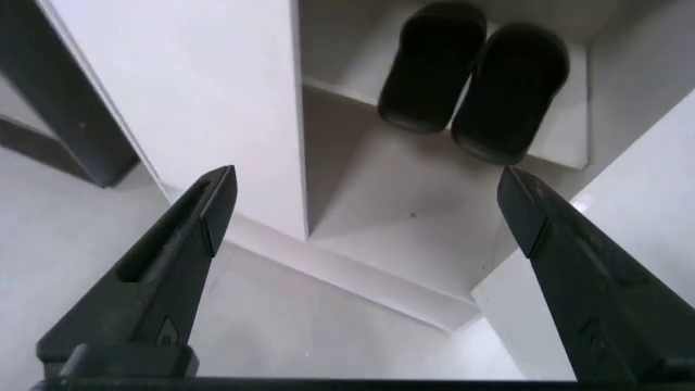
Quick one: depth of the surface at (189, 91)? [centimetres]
33.3 centimetres
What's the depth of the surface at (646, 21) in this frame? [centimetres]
31.7 centimetres
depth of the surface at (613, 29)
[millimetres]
374 millimetres
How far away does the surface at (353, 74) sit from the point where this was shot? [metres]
0.367 metres
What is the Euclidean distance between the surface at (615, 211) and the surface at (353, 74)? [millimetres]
257 millimetres
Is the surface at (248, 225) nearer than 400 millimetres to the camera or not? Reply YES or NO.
NO
